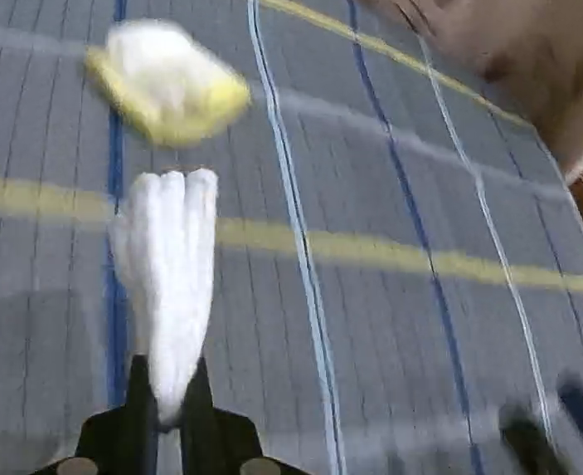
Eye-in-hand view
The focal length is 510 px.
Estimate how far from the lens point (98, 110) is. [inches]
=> 9.6 in
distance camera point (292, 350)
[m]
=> 0.238 m
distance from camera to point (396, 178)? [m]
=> 0.357 m
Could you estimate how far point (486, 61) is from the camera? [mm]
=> 571 mm
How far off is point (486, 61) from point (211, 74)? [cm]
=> 43.8 cm
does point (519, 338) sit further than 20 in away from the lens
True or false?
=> false
